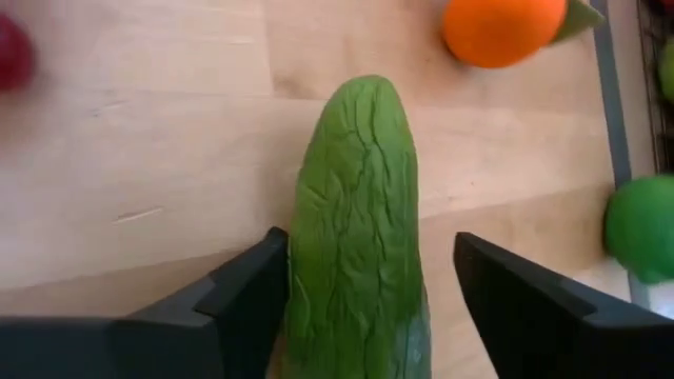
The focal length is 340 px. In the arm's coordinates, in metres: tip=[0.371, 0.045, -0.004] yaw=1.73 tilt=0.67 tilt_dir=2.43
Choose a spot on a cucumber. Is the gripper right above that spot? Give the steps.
Cucumber: pixel (358, 232)
Going straight down, the gripper lands at: (371, 252)
Offset right in the image ≈ -0.020 m
Offset up in the image ≈ 0.008 m
Image right, in the arm's axes = (cos(yaw), sin(yaw)) = (cos(1.73), sin(1.73)) = (-0.159, 0.987)
Image up, in the arm's axes = (-sin(yaw), cos(yaw)) = (-0.987, -0.159)
Move = offset right × image right + offset up × image up = -0.020 × (-0.159, 0.987) + 0.008 × (-0.987, -0.159) = (-0.005, -0.021) m
New position = tip + move = (0.371, 0.045) + (-0.005, -0.021) = (0.366, 0.024) m
Length of the move = √((-0.005)² + (-0.021)²) = 0.022 m
Lined up (within 0.02 m)? 0.022 ≥ 0.02, so no
